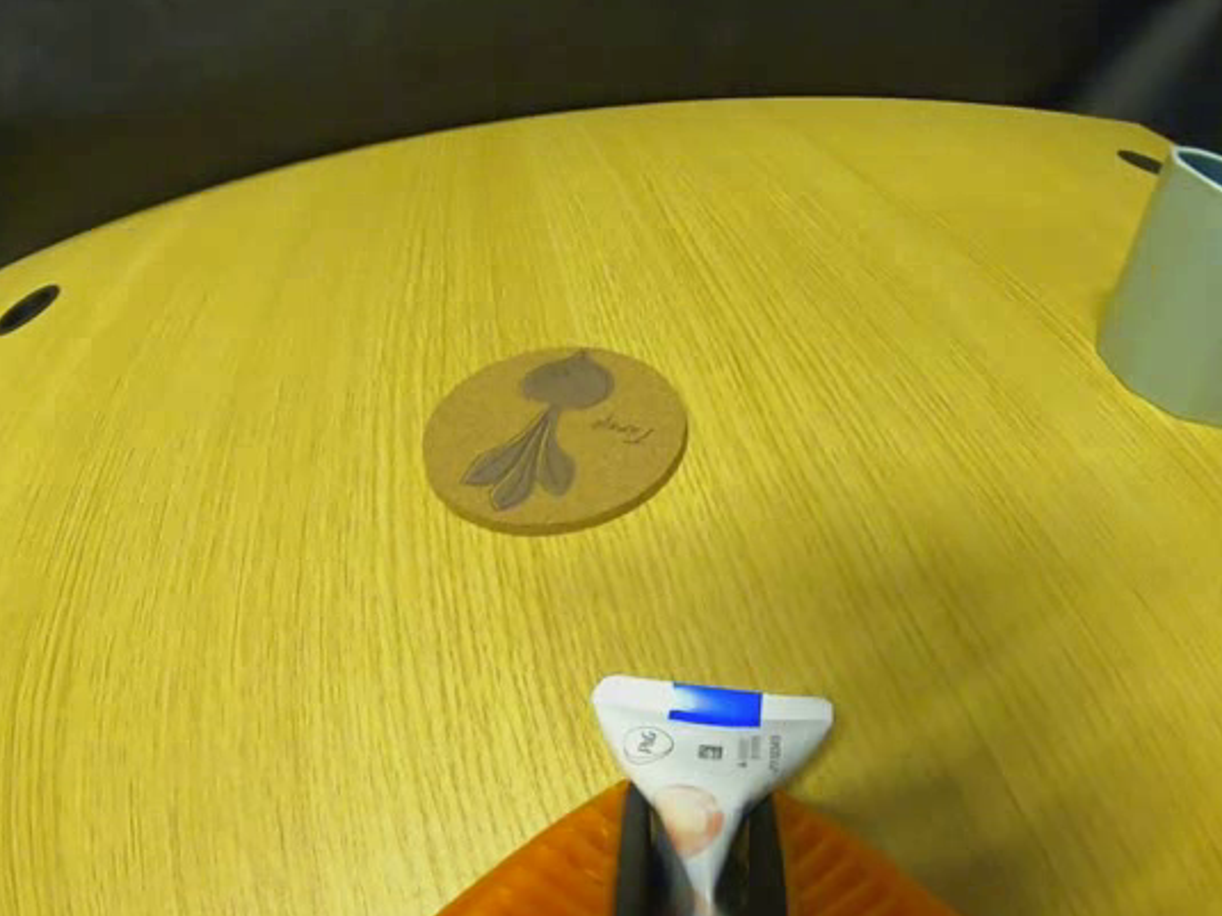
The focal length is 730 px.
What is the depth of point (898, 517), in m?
0.20
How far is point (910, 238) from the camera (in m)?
0.33
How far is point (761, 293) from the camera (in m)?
0.28
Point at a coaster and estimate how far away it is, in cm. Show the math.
Position in the image: (556, 437)
Edge pixels: (428, 468), (683, 412)
Size in pixels = √((683 - 428)² + (468 - 412)²) = 261 px
Actual size ≈ 8.2 cm
Depth = focal length × actual size / size in pixels = 730 × 8.2 / 261 = 22.9 cm
